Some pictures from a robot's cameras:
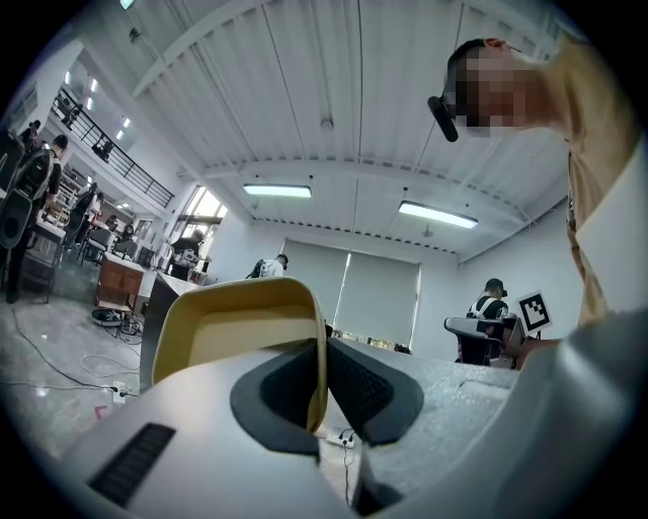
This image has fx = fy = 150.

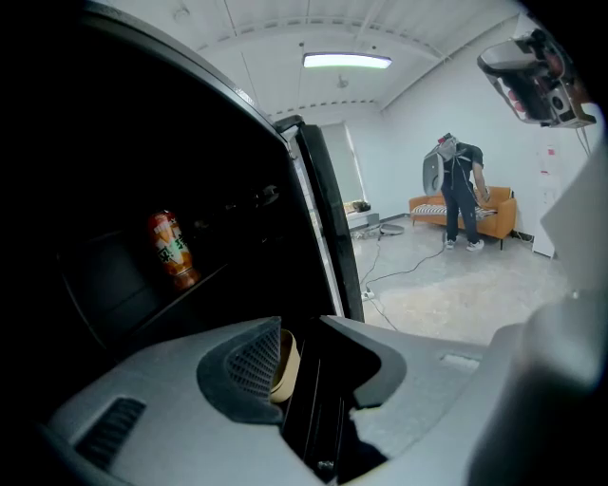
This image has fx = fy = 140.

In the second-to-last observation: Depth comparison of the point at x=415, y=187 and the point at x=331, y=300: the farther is the point at x=331, y=300.
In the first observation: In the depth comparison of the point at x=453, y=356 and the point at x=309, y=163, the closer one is the point at x=309, y=163.
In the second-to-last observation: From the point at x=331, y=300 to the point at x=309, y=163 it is 2.86 m.
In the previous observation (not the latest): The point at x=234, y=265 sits 3.73 m from the camera.
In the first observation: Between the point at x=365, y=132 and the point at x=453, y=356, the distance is 4.56 m.
